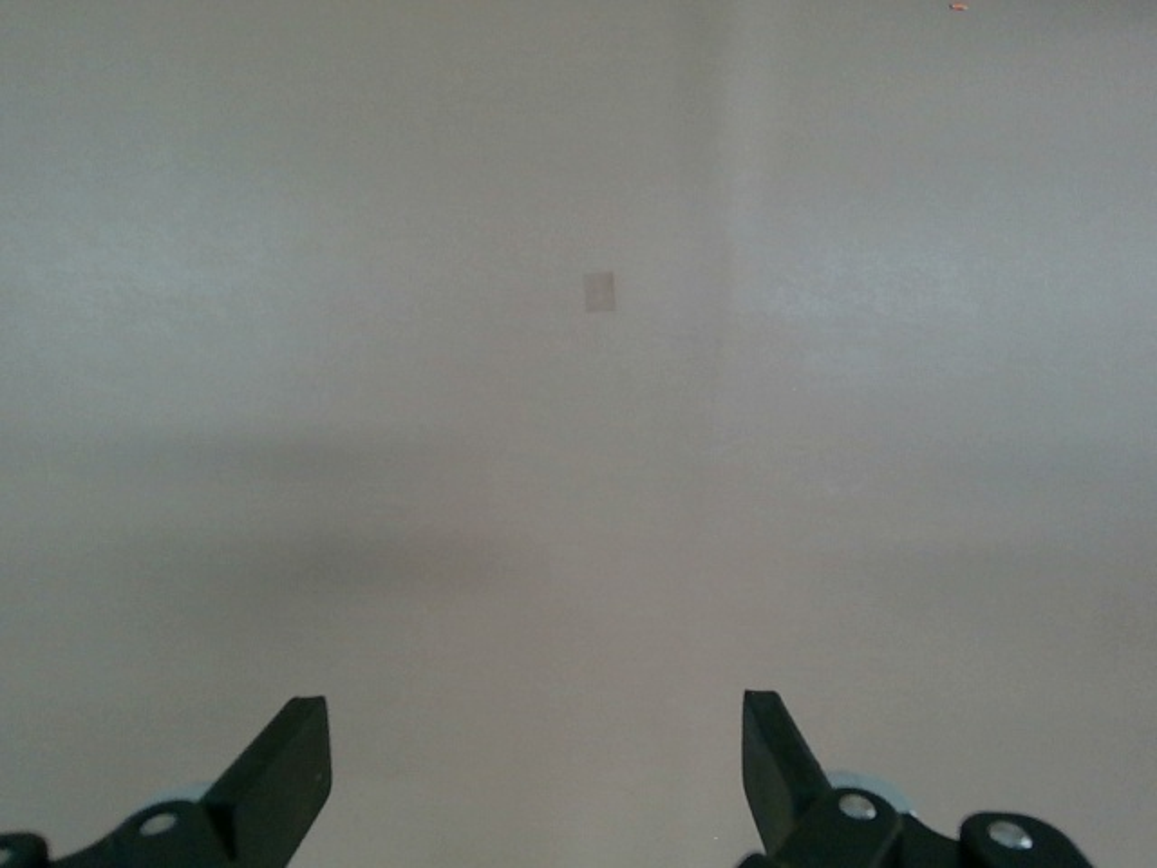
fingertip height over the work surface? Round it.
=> 39 centimeters
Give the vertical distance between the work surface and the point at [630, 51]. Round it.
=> 0 centimeters
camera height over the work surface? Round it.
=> 54 centimeters
